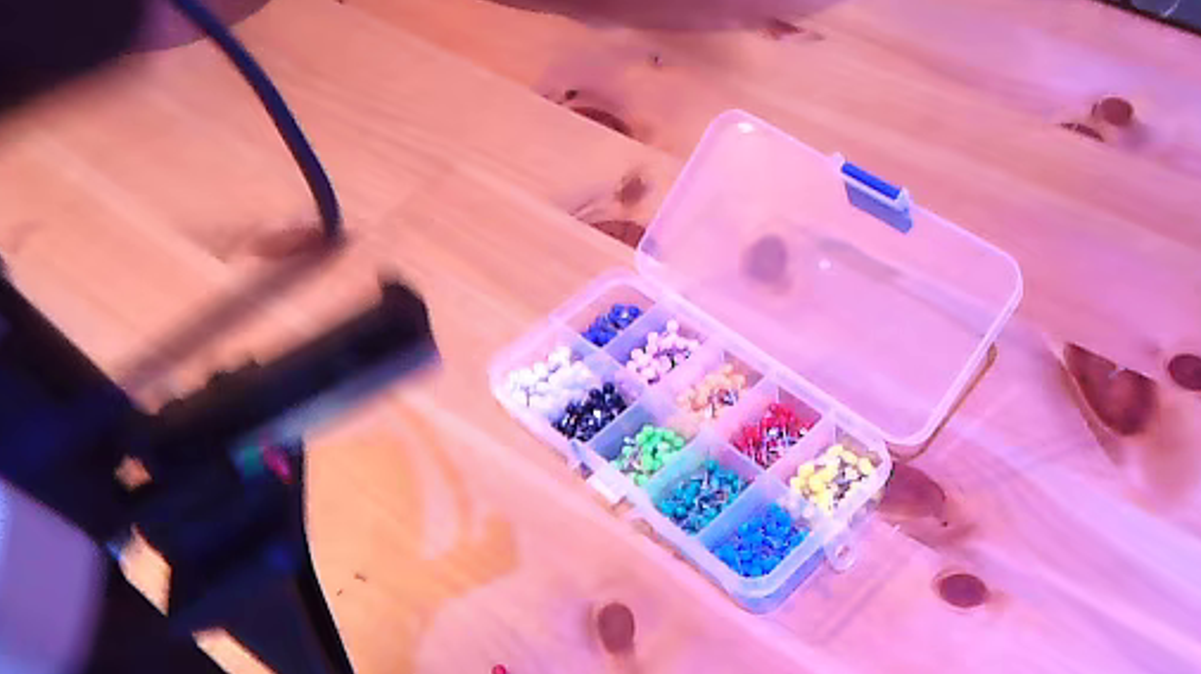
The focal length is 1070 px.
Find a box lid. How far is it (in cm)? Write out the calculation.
Position in the image: (872, 295)
Endpoints: (679, 181), (980, 367)
Size in pixels = sqrt((980 - 679)^2 + (367 - 181)^2) = 354 px
Physical size: about 12.5 cm
Depth = focal length * physical size / size in pixels = 1070 * 12.5 / 354 = 37.8 cm
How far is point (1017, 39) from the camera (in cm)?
44.7
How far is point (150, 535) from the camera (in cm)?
20.2
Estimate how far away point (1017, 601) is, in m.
0.308
